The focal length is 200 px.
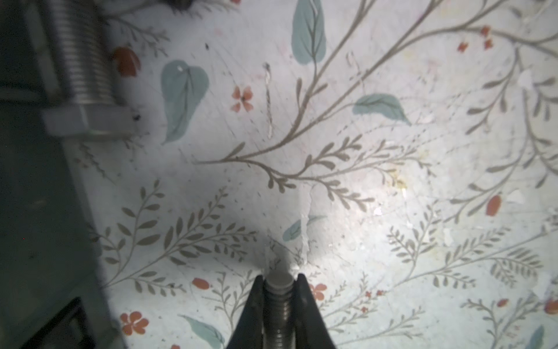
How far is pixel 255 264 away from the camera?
0.105 meters

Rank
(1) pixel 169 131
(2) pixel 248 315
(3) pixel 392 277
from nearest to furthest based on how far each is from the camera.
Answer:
(2) pixel 248 315 < (1) pixel 169 131 < (3) pixel 392 277

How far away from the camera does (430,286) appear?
4.36 inches

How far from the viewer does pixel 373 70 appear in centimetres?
8.4

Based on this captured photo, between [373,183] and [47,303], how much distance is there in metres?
0.145

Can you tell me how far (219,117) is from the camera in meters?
0.087

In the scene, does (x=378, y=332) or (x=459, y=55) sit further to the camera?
(x=378, y=332)

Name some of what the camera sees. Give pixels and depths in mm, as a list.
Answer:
- dark threaded screw (279,302): 77 mm

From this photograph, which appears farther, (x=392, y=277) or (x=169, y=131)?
(x=392, y=277)

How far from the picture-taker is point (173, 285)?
0.107m

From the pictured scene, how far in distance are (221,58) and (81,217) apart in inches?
3.71

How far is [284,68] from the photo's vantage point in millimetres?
83

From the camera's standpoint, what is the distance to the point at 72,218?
8.7 centimetres

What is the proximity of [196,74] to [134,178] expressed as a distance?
54 mm

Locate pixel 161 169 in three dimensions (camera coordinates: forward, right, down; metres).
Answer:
(0.092, -0.055, -0.002)

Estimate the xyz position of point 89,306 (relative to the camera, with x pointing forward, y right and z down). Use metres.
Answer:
(0.092, -0.090, 0.058)

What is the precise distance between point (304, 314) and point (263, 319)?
0.69 inches

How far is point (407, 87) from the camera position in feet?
0.282
